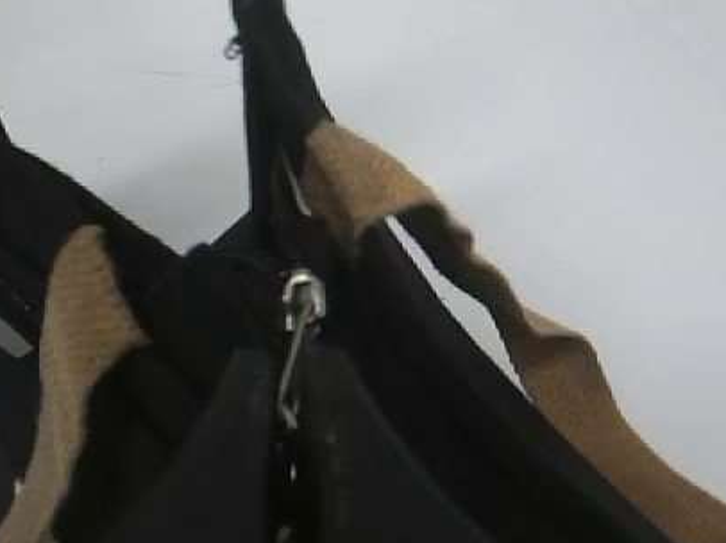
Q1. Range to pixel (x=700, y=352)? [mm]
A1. Around 350mm.

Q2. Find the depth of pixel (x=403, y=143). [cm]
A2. Looks like 37.7cm.

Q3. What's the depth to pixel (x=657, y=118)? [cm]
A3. It's about 39.9cm away.

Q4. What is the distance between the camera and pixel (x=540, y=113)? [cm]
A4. That's 39.3cm.

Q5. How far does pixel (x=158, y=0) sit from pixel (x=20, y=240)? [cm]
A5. My estimate is 25.8cm.

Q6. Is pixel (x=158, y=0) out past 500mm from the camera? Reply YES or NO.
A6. NO.

